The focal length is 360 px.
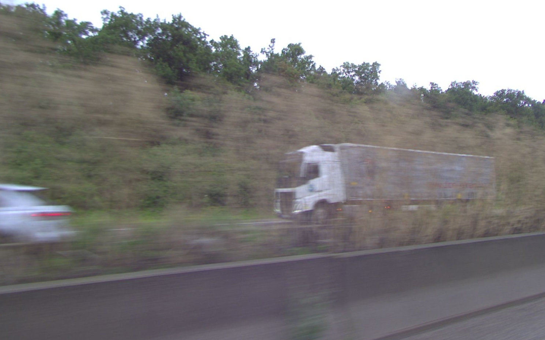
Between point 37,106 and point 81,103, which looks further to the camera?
point 81,103

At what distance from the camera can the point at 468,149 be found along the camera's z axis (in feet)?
15.3

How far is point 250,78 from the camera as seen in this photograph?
161 inches

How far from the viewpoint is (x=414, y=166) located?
5.08 m

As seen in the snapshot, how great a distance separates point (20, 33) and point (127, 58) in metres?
0.81

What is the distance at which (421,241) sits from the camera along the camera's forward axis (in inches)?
174

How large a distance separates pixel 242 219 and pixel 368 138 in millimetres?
1661

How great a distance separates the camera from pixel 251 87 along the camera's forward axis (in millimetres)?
3893

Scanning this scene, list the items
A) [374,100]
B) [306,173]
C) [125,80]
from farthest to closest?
[374,100] > [306,173] > [125,80]

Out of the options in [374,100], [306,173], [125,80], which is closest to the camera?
[125,80]

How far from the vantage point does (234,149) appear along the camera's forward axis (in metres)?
3.77

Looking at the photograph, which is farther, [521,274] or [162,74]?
[521,274]

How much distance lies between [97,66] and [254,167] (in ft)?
5.55

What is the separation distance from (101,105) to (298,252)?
7.25 feet

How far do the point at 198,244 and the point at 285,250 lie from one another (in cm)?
91

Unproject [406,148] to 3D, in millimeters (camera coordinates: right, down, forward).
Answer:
(1668, -253, 4436)

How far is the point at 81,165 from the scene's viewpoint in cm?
340

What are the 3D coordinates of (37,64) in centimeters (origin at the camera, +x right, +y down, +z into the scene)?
(-174, -76, 275)

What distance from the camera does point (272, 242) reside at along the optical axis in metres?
3.89

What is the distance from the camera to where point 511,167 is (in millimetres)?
5792

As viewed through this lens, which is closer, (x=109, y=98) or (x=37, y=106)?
(x=37, y=106)

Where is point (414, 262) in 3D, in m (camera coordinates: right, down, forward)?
(1.59, 1.00, 3.96)

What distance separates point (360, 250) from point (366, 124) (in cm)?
163
